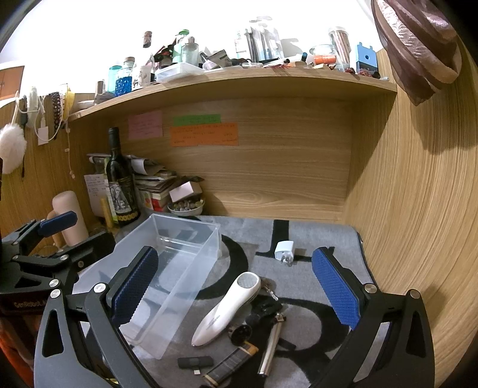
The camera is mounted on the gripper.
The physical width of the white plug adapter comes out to 0.04 meters.
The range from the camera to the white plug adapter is 0.34 meters.
